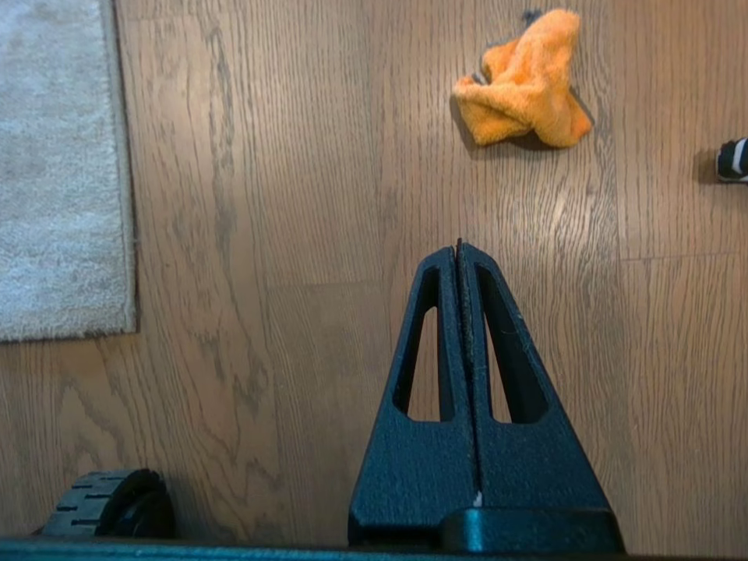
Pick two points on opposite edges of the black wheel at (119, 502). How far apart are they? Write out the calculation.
Physical size ≈ 11.2 cm
Edges: (60, 501), (172, 504)
Size in the image = √((172 − 60)² + (504 − 501)²) = 112 px
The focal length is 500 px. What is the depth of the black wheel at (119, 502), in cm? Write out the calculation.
Depth = focal length × physical size / size in the image = 500 × 11.2 / 112 = 50.0 cm
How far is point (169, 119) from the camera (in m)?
0.536
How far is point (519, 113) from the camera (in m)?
0.454
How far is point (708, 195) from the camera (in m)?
0.525
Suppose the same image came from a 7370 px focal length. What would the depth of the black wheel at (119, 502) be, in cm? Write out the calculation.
Depth = focal length × physical size / size in the image = 7370 × 11.2 / 112 = 737.0 cm
